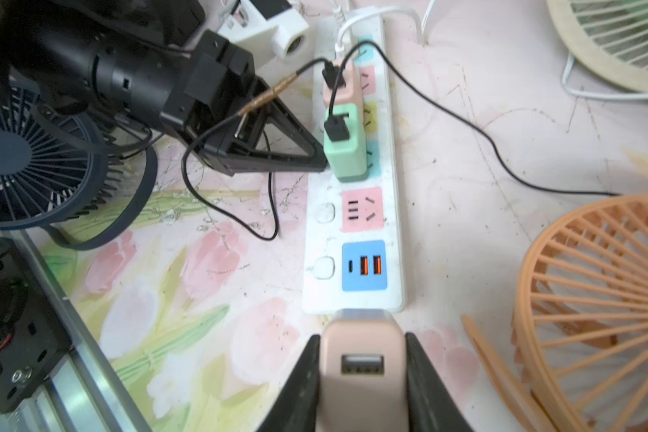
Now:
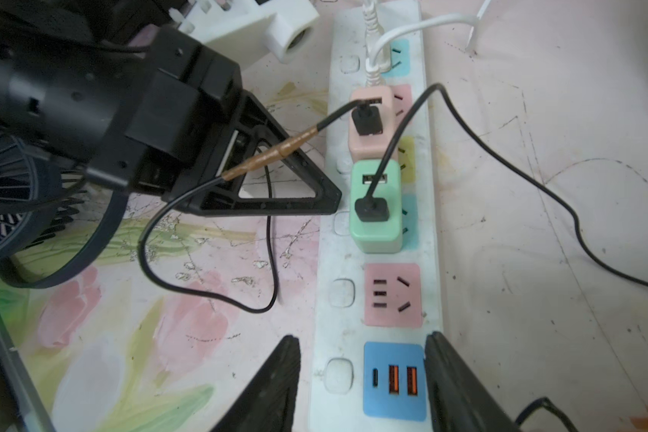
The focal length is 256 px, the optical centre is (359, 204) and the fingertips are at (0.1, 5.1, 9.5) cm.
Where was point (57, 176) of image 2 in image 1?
[106, 159]
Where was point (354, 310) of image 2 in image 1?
[335, 223]
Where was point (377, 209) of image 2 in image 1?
[339, 127]
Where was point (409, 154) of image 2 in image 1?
[373, 113]
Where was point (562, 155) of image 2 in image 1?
[492, 109]
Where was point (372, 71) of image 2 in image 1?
[340, 51]
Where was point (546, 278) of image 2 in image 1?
[481, 196]
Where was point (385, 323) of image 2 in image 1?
[357, 229]
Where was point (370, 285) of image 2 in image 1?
[346, 205]
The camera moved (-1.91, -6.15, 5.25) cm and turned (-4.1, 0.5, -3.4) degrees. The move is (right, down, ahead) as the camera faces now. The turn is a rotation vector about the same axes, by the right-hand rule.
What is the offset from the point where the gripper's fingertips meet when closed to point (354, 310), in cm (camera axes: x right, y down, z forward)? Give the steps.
Match in image 1: (335, 223)
Lens distortion: small
With the camera's turn undone = (335, 223) rotated by (4.1, -0.5, 3.4) degrees = (332, 203)
Disparity in y = 203 - 310 = -107 px
Pixels from centre = 203 - 204 = -1 px
Depth = (focal length * move down - pixels from centre * move ahead) / disparity = (256 * (-6.15) - (-1) * 5.25) / (-107) = (-1574.4 - (-5.25)) / (-107) = -1569.15 / (-107) = 14.7 cm
Right of the camera ≈ -0.3 cm
Down from the camera ≈ 5.7 cm
From the fingertips = (right, down, depth) - fingertips = (-0.3, 5.7, 14.7) - (0.1, 5.1, 9.5) = (-0.4, 0.6, 5.2) cm
Is that point where the fingertips would close? no
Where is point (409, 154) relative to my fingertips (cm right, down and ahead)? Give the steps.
Match in image 1: (373, 113)
Lens distortion: small, but non-square pixels can throw off triangulation
Estimated depth ≈ 17.8 cm
Right of the camera ≈ 3.5 cm
Down from the camera ≈ -3.2 cm
From the fingertips = (right, down, depth) - fingertips = (3.5, -3.2, 17.8) - (0.1, 5.1, 9.5) = (3.4, -8.3, 8.3) cm
Is that point where the fingertips would close? no
